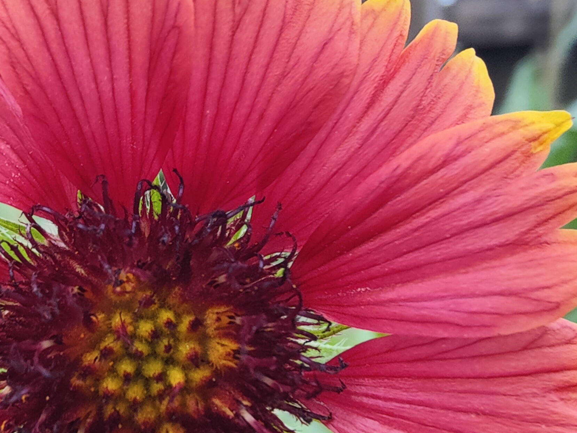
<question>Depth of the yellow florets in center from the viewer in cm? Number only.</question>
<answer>9.5</answer>
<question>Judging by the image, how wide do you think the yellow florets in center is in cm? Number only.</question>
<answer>1.4</answer>
